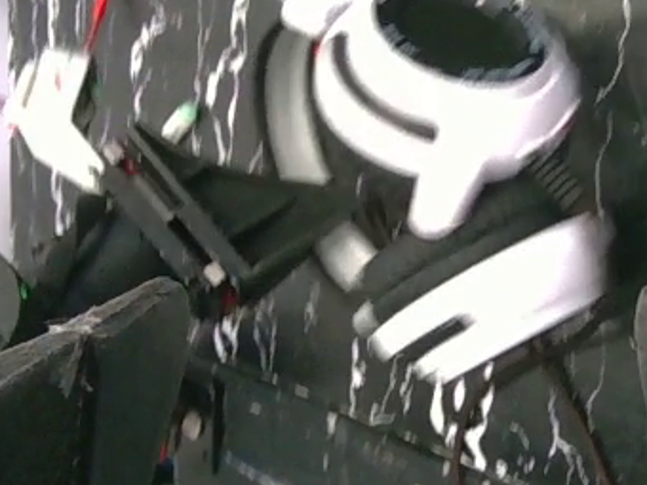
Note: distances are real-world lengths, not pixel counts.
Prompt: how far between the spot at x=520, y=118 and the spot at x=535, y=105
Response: 0.8 centimeters

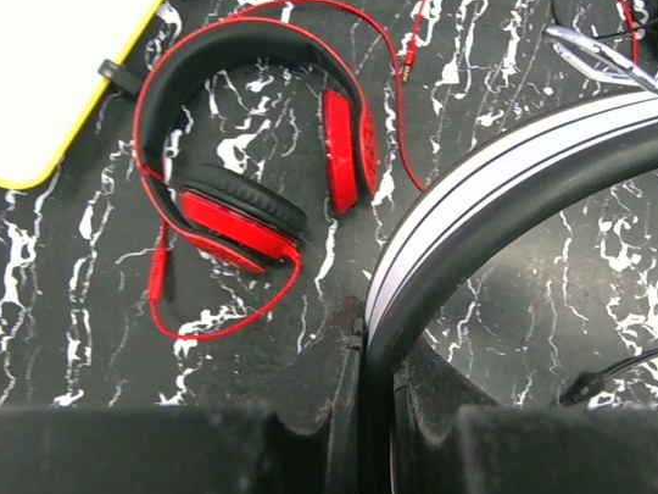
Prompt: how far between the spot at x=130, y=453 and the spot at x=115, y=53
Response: 46.0 centimeters

